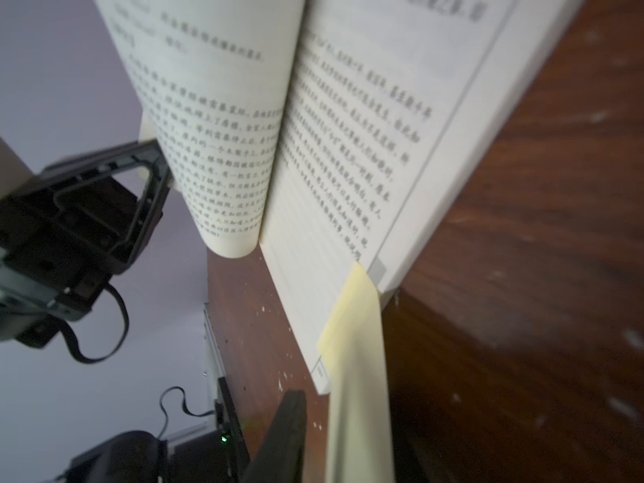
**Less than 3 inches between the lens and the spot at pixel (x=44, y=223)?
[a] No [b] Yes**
[a]

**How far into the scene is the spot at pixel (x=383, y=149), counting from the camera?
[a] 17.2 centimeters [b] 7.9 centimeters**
[b]

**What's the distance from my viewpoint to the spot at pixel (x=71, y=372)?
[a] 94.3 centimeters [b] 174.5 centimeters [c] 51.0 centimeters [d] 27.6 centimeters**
[c]

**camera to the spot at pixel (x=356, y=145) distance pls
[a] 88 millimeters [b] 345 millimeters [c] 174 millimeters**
[a]

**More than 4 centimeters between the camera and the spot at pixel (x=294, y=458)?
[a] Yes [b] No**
[a]

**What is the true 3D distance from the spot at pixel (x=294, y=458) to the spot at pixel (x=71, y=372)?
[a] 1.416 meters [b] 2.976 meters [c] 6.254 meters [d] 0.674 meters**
[d]

